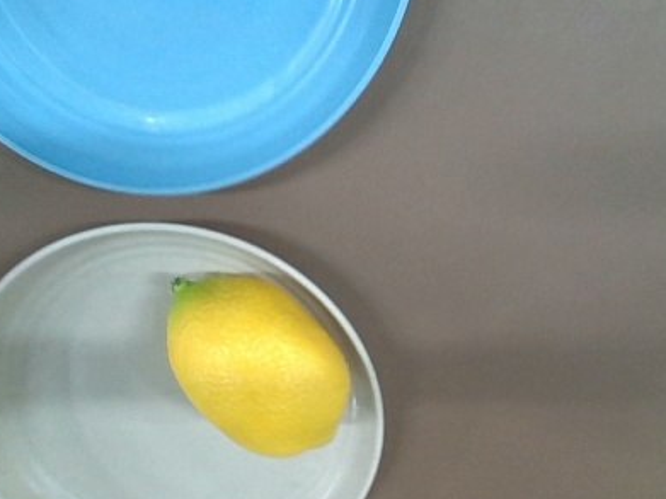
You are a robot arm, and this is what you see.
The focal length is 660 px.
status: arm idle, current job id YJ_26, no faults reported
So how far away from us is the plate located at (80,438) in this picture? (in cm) Approx. 32.1 centimeters
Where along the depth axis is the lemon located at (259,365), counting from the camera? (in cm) Approx. 25.6 centimeters
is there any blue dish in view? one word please yes
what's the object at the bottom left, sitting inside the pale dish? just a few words a yellow lemon with a green tip
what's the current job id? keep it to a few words YJ_26
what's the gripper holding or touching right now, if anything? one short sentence no gripper is visible here, and nothing in view looks held or touched by one.
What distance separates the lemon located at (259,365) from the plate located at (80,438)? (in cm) Approx. 12.9 centimeters
